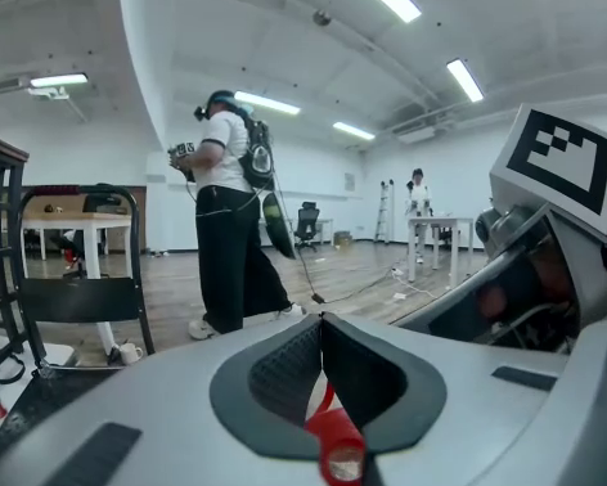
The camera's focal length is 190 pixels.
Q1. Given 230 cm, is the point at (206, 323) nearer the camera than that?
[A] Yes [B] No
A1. [A]

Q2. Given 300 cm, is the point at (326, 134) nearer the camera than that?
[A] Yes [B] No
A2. [B]

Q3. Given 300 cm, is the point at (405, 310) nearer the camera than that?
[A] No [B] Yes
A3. [B]

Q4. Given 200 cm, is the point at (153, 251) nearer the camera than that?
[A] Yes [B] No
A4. [B]

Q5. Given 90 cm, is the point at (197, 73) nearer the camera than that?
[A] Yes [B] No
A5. [B]

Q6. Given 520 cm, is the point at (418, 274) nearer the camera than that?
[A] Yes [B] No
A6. [A]

